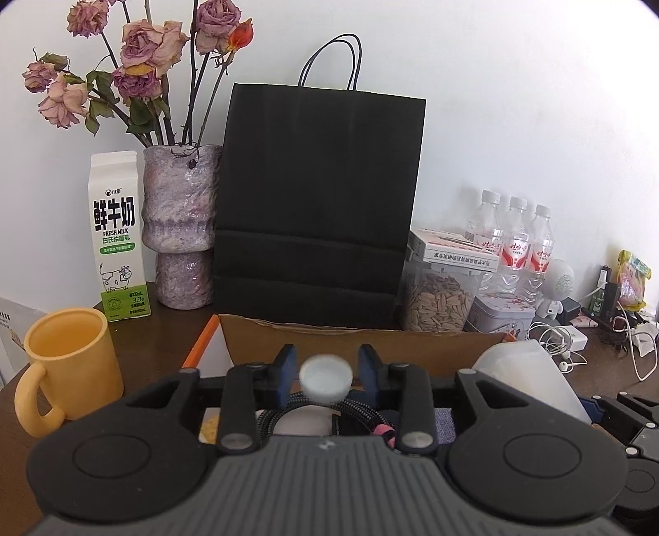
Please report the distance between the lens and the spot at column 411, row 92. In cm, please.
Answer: 42.2 centimeters
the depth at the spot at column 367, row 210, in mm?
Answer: 376 millimeters
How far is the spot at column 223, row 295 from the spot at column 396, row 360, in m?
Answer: 0.250 meters
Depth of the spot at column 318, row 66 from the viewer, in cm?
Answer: 39.8 centimeters
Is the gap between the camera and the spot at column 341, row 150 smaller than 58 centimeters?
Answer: Yep
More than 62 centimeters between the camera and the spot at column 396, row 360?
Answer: Nope
